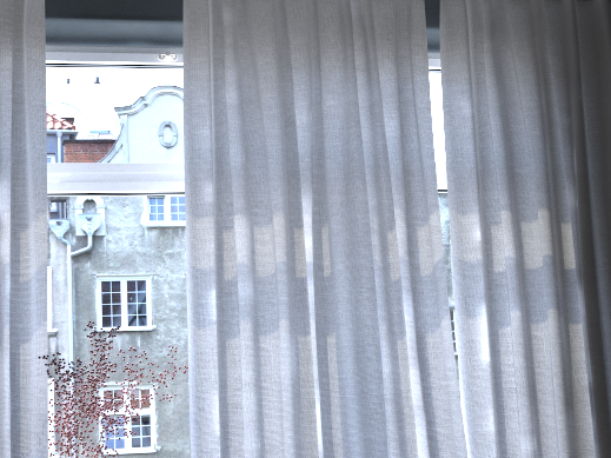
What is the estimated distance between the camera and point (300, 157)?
3.51 metres

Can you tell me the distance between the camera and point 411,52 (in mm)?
3621

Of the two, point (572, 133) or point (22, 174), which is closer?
point (22, 174)

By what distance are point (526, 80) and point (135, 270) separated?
1.54 meters

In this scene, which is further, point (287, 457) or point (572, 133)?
point (572, 133)

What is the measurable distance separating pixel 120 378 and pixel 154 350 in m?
0.15

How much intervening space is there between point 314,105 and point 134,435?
4.23 ft

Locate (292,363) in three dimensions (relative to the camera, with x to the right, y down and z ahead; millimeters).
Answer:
(-41, 432, 3361)

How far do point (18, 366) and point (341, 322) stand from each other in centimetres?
101

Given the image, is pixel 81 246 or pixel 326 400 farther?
pixel 81 246

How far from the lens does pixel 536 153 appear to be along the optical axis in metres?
3.64

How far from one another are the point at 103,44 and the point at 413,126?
47.7 inches

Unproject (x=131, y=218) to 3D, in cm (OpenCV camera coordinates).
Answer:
(-62, -4, 379)

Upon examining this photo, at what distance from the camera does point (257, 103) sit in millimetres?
3488

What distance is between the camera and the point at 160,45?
12.9 feet

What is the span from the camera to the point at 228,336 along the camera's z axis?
3.31m

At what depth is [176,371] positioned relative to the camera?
340 centimetres

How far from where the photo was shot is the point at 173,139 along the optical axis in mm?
3863

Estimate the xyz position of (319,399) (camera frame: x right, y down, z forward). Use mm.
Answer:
(46, 545, 3322)

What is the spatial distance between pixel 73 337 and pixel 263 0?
1.33m

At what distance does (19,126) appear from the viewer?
3.36 metres
